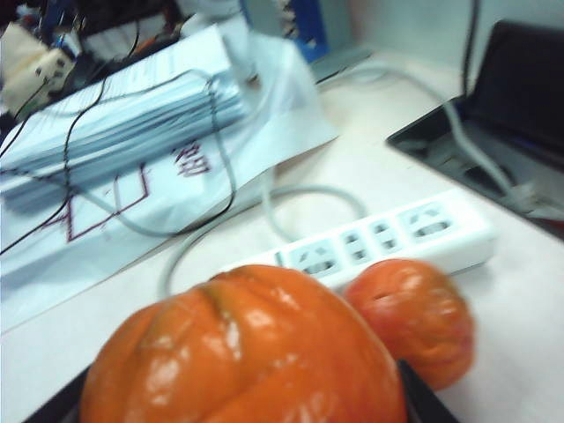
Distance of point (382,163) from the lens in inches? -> 16.1 in
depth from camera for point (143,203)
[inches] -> 16.2 in
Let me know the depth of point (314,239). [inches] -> 12.2 in
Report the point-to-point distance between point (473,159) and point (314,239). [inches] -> 7.1 in
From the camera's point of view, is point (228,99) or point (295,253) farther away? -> Point (228,99)
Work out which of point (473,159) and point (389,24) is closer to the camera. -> Point (473,159)
